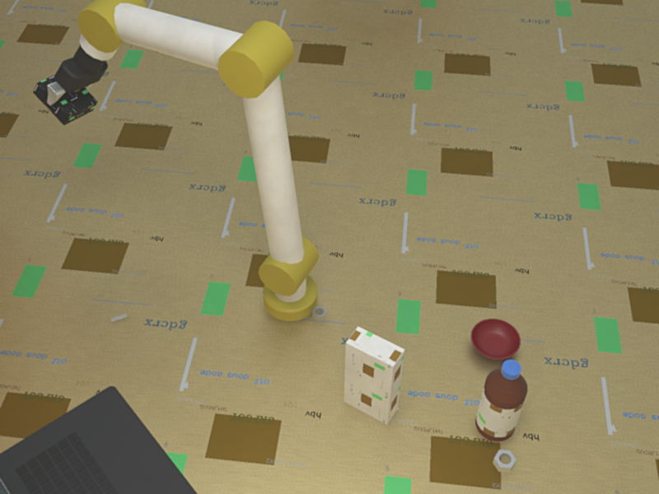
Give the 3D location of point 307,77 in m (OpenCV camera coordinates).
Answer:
(-0.056, -0.435, 2.142)

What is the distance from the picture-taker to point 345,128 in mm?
2007

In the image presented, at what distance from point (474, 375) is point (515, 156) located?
0.625 meters

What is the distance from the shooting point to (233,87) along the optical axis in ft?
4.100

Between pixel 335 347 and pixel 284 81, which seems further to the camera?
pixel 284 81

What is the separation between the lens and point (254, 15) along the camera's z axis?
233.5 centimetres

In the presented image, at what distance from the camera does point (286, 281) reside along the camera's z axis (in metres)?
1.533

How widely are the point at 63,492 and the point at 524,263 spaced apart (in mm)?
983

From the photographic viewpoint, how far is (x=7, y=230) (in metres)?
1.775

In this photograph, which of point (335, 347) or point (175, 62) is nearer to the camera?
point (335, 347)

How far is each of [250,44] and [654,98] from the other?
1.286 metres

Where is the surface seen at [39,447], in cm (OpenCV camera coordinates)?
(-49.5, 34.2, 142.0)

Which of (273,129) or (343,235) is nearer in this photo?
(273,129)

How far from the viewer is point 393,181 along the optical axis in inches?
74.17

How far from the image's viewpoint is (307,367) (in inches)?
60.88

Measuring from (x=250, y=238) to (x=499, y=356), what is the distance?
1.878 feet

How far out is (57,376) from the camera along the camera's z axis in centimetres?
153.0
